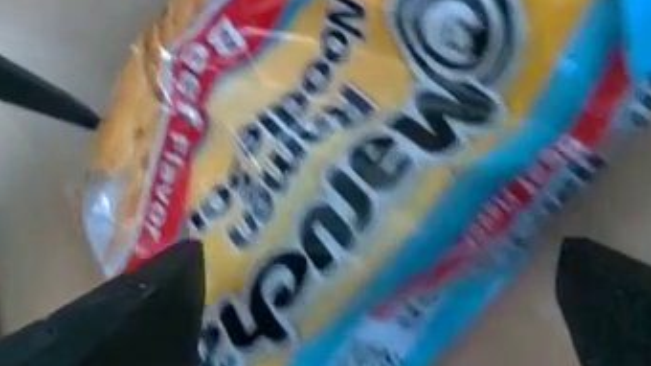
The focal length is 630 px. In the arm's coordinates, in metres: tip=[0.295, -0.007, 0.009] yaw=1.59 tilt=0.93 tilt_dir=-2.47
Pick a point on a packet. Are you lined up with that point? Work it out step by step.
Packet: pixel (374, 140)
Spot straight below the gripper: (392, 264)
Gap right in the picture: about 0.002 m
Gap up in the picture: about 0.020 m
Picture right, in the arm's axes = (cos(yaw), sin(yaw)) = (cos(1.59), sin(1.59)) = (-0.019, 1.000)
Picture up, in the arm's axes = (-sin(yaw), cos(yaw)) = (-1.000, -0.019)
Move = gap right * picture right + gap up * picture up = 0.002 * (-0.019, 1.000) + 0.020 * (-1.000, -0.019) = (-0.020, 0.002) m
Target = tip + move = (0.295, -0.007) + (-0.020, 0.002) = (0.275, -0.005) m
Distance to move = sqrt((-0.020)^2 + 0.002^2) = 0.02010 m
Lined up (within 0.02 m)? 0.02010 >= 0.02, so no
